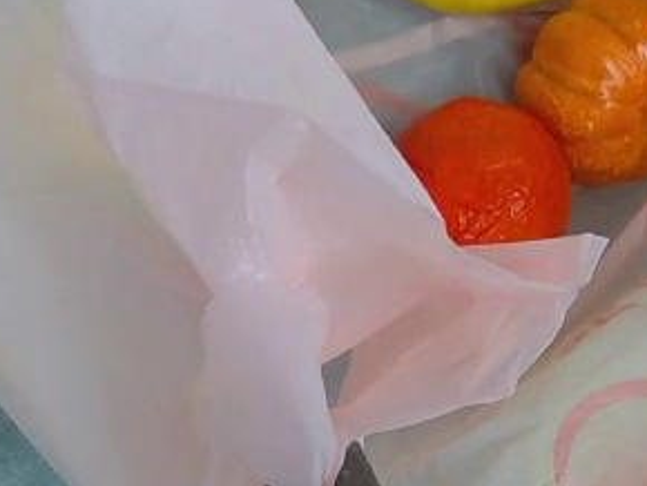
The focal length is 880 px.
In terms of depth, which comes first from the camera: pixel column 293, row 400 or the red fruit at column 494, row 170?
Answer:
Pixel column 293, row 400 is nearer the lens.
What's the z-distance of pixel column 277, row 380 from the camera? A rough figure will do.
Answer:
Around 12 cm.
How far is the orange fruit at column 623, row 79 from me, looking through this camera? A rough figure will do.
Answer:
The orange fruit at column 623, row 79 sits about 34 cm away.
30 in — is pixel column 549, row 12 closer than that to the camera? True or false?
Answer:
True.
